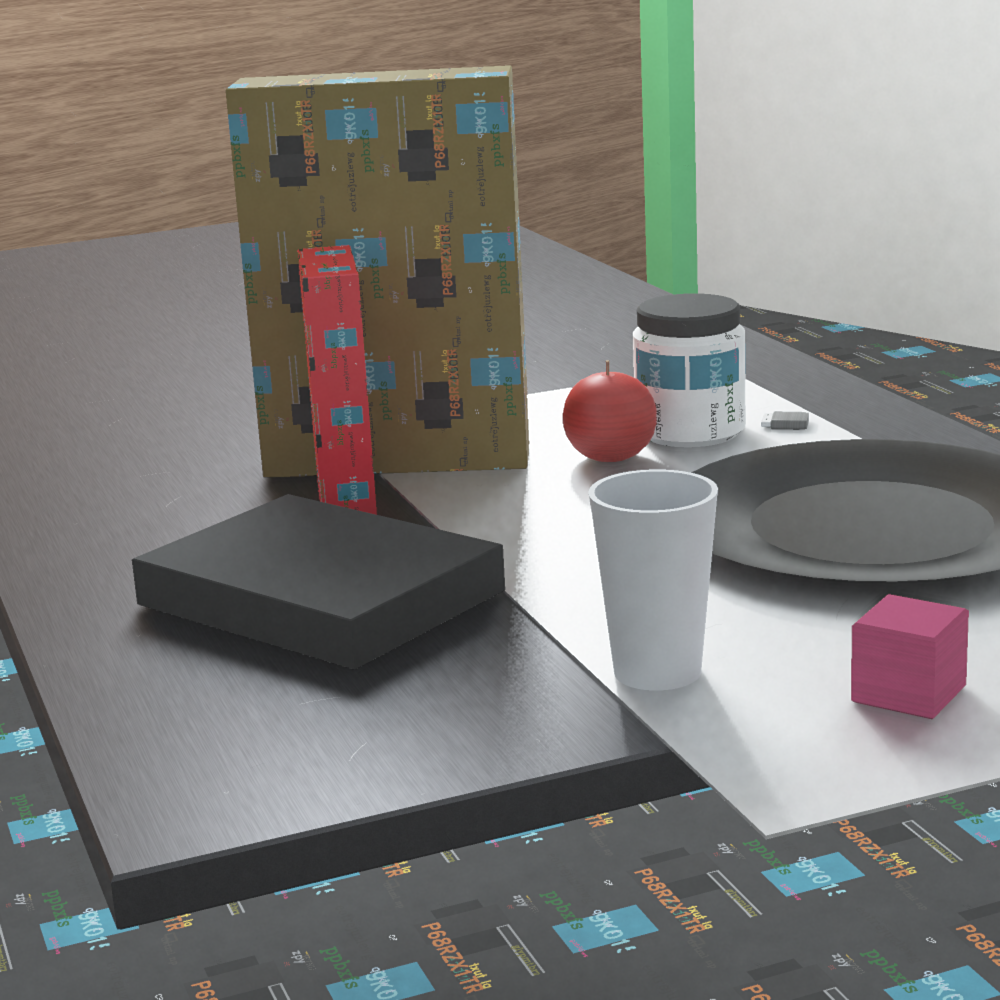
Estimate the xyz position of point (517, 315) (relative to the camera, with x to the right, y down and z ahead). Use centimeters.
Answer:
(1.2, -12.7, 132.1)

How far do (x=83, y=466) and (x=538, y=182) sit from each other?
3531mm

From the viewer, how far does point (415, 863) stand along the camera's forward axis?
8.258 ft

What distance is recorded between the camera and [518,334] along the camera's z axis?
1326 millimetres

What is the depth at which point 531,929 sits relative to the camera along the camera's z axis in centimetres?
235.4

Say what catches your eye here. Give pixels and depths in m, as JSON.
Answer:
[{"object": "plug", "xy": [786, 420], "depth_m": 1.410}]

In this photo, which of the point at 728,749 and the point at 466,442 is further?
the point at 466,442

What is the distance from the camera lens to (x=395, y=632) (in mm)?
1072

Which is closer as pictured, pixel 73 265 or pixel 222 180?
pixel 73 265

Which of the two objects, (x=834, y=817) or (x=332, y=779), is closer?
(x=834, y=817)

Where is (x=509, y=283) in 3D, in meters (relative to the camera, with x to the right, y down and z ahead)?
(0.006, -0.148, 1.314)

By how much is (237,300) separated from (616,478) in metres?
0.955

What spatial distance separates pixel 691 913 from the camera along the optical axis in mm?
2370

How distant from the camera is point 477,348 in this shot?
1.330 meters

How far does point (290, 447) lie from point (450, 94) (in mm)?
273

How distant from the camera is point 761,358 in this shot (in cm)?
160.5

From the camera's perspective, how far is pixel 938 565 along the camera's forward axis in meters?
1.121

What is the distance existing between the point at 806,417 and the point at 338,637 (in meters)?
0.500
